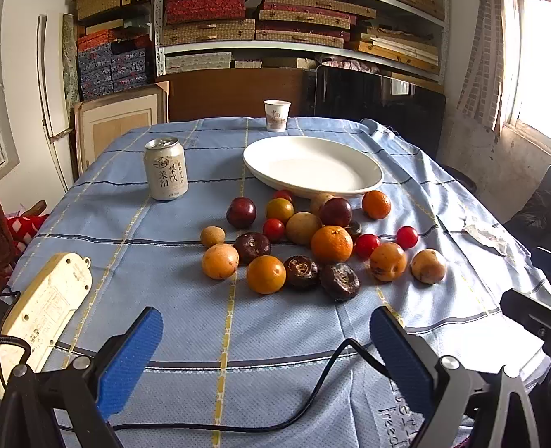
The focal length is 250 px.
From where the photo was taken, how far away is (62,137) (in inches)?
43.26

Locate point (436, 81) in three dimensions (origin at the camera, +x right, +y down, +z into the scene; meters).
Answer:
(1.179, -1.060, 1.366)

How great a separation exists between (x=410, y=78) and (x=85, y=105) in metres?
2.089

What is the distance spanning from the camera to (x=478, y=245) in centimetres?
33.4

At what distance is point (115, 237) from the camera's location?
0.991ft

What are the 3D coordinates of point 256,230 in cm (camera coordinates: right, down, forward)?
(-2.5, 0.9, 33.0)

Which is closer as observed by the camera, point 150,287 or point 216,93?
point 150,287

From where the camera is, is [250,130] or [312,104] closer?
[250,130]

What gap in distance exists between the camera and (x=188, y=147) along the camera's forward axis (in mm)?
568

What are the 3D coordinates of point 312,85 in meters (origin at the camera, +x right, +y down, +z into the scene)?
(0.223, -0.829, 1.354)

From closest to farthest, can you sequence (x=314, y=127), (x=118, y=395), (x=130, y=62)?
1. (x=118, y=395)
2. (x=314, y=127)
3. (x=130, y=62)

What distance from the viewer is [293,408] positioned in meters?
0.143

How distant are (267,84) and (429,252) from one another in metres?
1.381

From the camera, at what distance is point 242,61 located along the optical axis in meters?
1.292

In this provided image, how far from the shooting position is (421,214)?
38.8 cm

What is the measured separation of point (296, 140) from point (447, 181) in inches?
14.80

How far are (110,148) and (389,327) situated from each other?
0.720 m

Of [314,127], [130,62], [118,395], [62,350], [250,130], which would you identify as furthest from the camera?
[130,62]

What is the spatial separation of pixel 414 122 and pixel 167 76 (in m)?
1.571

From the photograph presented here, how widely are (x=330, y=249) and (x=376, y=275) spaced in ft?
0.198

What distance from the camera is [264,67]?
1280 mm

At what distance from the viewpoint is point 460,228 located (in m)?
0.370

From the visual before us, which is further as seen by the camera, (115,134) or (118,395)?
(115,134)
